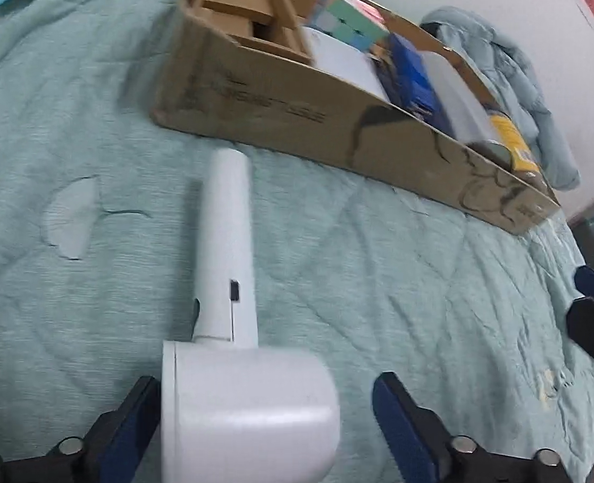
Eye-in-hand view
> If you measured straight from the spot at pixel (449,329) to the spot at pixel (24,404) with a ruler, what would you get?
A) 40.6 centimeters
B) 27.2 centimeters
B) 27.2 centimeters
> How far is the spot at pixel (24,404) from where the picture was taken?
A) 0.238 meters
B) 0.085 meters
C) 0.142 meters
B) 0.085 meters
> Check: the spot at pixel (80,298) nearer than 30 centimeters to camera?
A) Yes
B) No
A) Yes
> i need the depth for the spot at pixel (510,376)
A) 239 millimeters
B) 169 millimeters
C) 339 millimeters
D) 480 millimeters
A) 239 millimeters
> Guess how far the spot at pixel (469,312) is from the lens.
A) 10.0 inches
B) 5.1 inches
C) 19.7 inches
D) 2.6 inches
A) 10.0 inches
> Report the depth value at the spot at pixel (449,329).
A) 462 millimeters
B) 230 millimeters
B) 230 millimeters
